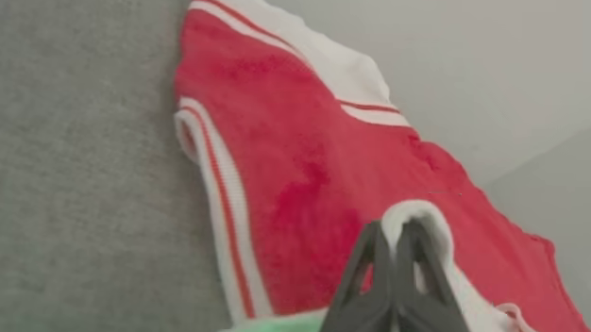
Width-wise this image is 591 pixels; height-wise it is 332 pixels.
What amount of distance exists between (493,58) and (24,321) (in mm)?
538

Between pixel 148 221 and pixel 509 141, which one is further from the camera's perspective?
pixel 509 141

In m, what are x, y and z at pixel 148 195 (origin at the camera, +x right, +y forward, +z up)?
(-0.046, 0.164, -0.009)

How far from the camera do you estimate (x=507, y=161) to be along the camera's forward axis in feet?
2.231

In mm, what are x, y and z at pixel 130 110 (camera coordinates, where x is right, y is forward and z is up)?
(-57, 179, 20)

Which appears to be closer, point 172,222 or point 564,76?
point 172,222

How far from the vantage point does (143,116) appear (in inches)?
7.12

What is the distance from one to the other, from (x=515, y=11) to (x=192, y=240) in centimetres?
47.0

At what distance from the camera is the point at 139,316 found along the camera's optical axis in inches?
5.50

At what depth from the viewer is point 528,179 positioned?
71.3 centimetres

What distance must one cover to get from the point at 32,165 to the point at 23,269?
0.030 metres

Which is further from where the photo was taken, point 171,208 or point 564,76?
point 564,76

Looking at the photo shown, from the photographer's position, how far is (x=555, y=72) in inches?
21.48

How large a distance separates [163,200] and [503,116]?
1.823 feet

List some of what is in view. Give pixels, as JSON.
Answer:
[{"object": "white sleeve", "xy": [491, 326]}]

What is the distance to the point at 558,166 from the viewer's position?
68.7cm

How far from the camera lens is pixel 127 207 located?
15.6 centimetres

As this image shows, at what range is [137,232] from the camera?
6.04 inches
